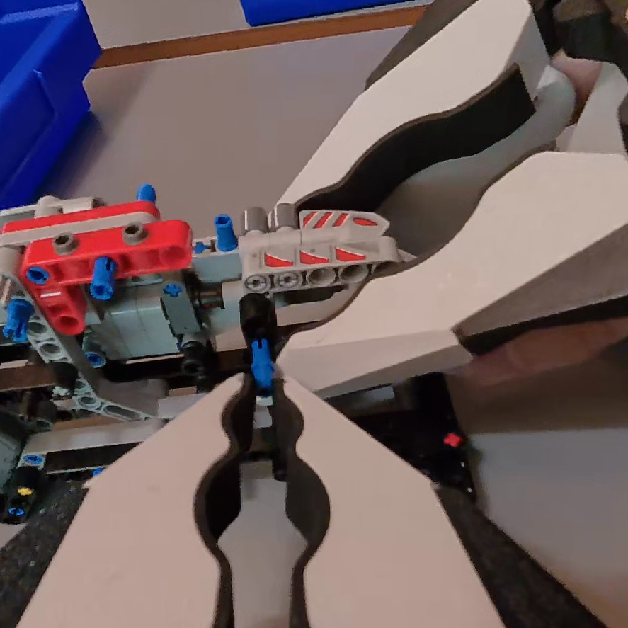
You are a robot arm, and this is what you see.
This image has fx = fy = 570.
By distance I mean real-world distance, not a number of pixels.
How far is it from pixel (360, 517) over to pixel (449, 335)?
53 millimeters

Which is closest to the camera between pixel (437, 199) and pixel (4, 190)?
Pixel (437, 199)

How far does pixel (311, 597) lie from the point of view of this shot?
70 millimeters

what's the real distance pixel (437, 199) to pixel (4, 190)
214 millimeters

In terms of distance to the camera, which is greater: pixel (311, 309) or pixel (360, 517)?
Pixel (311, 309)

Hey, which is nearer the camera, pixel (449, 335) or pixel (93, 381)?
Pixel (449, 335)

Estimate the real-world distance between pixel (93, 381) and pixel (311, 309).
105 millimeters

